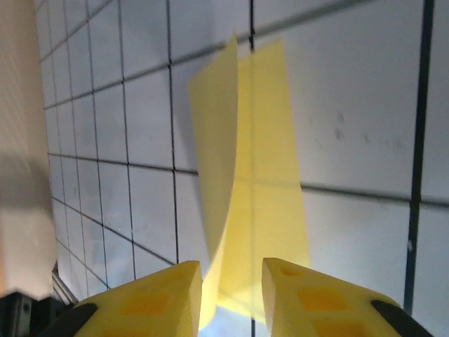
How distant is the yellow paper at (248, 170) from the gripper fingertips? -> about 0.116 m
